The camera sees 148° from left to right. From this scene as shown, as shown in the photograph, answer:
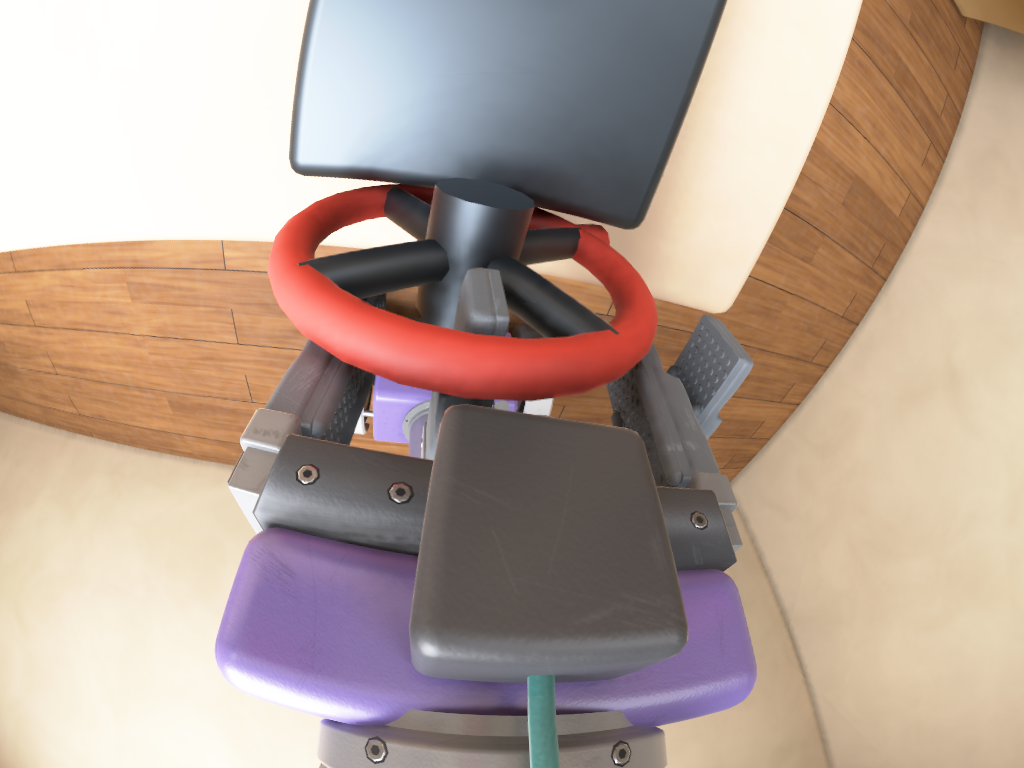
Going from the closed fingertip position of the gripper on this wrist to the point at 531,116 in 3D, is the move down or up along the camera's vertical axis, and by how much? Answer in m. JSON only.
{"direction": "up", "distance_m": 0.093}

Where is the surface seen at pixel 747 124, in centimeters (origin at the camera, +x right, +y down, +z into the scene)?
(17.9, -19.7, 21.9)

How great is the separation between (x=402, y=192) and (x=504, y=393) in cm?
12.2

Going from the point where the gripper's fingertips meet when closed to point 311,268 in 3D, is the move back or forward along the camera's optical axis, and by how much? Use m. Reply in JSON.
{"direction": "back", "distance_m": 0.060}

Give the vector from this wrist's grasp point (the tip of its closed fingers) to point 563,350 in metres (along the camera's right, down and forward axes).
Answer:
(0.016, 0.013, -0.060)

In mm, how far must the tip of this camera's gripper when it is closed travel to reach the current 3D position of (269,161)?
210

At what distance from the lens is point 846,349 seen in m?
1.50

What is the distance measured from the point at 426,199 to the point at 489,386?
5.12 inches

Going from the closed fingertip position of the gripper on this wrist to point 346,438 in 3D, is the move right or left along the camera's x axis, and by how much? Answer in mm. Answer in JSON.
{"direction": "left", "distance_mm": 47}

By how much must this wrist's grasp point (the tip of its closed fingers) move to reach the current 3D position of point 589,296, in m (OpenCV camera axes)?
(0.242, -0.248, 1.030)

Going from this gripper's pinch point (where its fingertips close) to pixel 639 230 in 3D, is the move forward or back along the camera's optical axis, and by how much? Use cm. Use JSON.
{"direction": "forward", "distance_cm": 12.2}

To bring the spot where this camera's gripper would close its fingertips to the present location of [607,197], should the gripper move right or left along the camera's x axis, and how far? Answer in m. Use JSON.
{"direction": "right", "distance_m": 0.049}

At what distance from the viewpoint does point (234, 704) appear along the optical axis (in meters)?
0.82

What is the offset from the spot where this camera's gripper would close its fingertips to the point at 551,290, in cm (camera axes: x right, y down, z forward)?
(1.6, -0.8, -3.6)

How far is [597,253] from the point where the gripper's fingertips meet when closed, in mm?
57

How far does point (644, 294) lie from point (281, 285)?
0.396 feet

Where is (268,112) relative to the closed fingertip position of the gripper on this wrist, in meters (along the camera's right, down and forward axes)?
(-0.154, -0.154, 0.023)

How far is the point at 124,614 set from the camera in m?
0.83

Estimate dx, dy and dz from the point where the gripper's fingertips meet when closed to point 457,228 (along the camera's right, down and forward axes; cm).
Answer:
(-1.4, -2.9, -3.6)

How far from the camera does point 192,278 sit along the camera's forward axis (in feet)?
3.01
